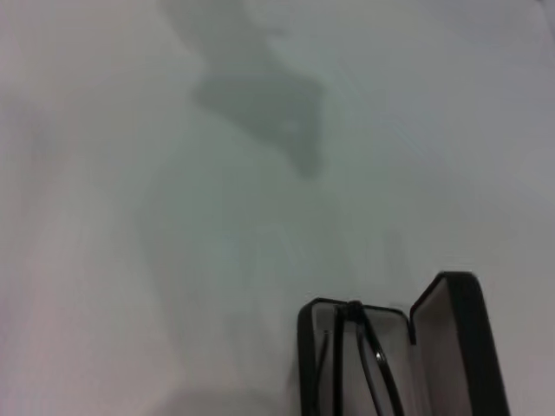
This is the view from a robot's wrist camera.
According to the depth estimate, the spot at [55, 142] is 10.6 inches from the camera.
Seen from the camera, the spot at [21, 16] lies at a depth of 11.5 inches.
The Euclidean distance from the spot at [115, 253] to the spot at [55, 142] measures 2.6 inches.
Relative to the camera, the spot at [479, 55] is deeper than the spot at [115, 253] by 10.9 inches.
